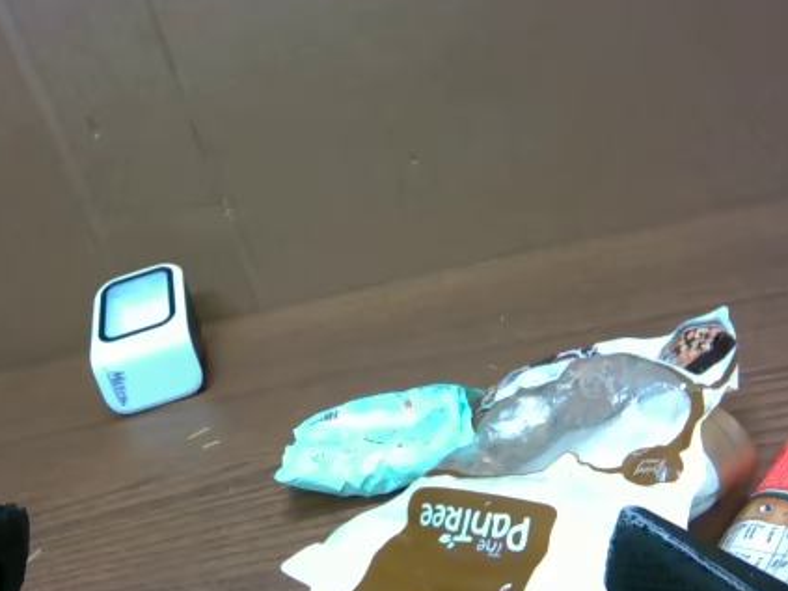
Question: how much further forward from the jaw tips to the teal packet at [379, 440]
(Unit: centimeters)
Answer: 23.2 cm

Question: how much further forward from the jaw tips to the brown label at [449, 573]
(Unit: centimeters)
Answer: 9.8 cm

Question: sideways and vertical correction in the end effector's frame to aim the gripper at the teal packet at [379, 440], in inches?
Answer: right by 1.5 in and down by 5.9 in

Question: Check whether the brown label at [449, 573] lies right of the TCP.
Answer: yes

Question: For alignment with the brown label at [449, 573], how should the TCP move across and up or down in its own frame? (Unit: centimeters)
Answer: right by 5.2 cm and down by 11.4 cm

